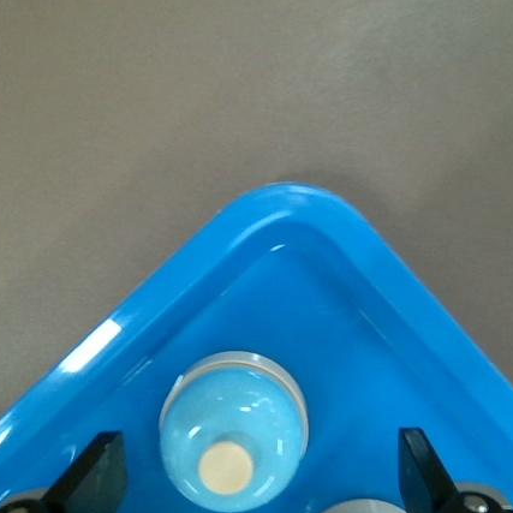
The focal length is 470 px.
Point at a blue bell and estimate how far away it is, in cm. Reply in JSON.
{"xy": [233, 430], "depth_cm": 17.7}
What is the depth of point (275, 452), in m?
0.182
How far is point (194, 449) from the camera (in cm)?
17.7
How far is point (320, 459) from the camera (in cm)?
21.7
